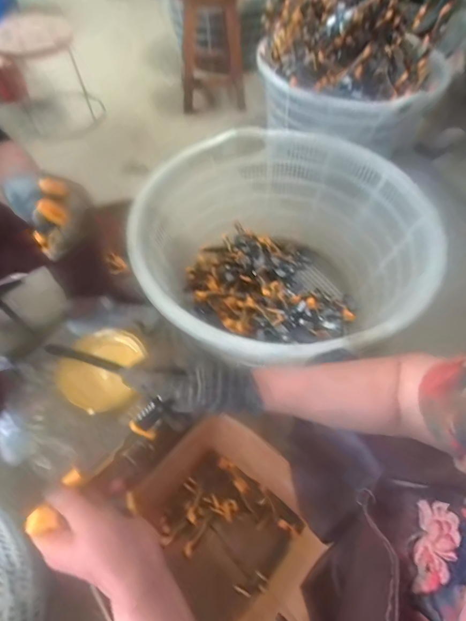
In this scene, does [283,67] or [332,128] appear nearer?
[332,128]

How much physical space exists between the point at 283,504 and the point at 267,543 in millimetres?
82

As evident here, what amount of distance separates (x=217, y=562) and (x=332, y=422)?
0.455m

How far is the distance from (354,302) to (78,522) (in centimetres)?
80.0

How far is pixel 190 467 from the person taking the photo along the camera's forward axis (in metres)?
0.671

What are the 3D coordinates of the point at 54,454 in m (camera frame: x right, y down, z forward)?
(-0.249, 0.201, 0.464)

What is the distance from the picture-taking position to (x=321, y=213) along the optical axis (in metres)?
0.962

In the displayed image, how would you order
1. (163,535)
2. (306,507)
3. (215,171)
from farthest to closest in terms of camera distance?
(215,171)
(163,535)
(306,507)

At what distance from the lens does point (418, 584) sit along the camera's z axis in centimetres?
23.7

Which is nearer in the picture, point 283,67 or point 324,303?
point 324,303

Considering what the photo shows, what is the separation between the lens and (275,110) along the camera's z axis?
1.148 meters

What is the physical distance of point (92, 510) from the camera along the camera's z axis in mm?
316

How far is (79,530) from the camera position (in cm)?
30.0

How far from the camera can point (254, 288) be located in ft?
2.916

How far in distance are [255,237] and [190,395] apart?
72.5 cm

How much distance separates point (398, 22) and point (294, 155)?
24.43 inches

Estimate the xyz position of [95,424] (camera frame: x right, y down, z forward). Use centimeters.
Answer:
(-20.5, 17.1, 49.7)

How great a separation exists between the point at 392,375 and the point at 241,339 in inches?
9.55

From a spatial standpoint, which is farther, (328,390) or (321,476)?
(321,476)

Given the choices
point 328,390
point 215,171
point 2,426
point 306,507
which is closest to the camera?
point 328,390

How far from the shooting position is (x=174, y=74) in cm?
196.4

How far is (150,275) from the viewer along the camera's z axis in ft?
2.093

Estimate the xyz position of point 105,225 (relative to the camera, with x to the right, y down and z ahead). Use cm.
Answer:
(-37.8, -25.1, 98.3)
